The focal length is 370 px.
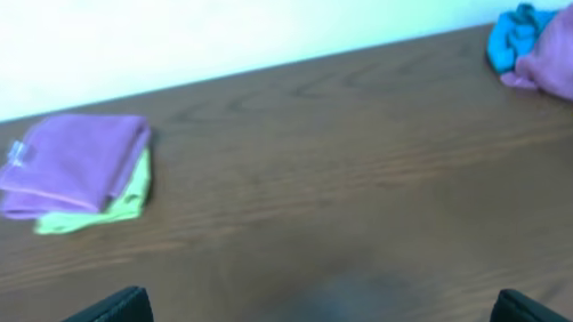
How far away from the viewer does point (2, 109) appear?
677 mm

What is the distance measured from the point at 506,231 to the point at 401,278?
14.0cm

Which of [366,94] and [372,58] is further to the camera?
[372,58]

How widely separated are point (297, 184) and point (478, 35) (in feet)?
1.716

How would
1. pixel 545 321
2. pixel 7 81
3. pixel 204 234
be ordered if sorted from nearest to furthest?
pixel 545 321 < pixel 204 234 < pixel 7 81

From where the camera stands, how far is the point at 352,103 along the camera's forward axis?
0.603 m

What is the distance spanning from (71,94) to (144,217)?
0.348 metres

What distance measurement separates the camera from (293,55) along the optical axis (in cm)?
73.0

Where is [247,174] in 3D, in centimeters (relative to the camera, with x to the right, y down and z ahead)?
(-5.2, 1.8, 51.0)

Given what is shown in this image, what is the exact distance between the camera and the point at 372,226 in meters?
0.427

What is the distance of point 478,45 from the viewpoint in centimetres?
70.1

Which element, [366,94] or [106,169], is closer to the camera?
[106,169]

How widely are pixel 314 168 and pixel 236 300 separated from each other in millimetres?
204

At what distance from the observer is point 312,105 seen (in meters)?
0.608

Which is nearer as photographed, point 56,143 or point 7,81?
point 56,143

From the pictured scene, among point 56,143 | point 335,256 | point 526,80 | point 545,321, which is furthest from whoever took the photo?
point 526,80

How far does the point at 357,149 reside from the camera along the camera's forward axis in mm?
524

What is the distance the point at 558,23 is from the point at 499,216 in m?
0.401

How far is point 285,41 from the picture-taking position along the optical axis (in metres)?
0.709

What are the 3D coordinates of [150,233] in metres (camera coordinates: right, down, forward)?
(-0.162, 0.087, 0.455)

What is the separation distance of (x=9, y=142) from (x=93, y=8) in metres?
0.246

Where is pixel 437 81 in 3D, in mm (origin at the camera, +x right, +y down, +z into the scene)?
(261, -137, 623)

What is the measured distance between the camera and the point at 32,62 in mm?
642
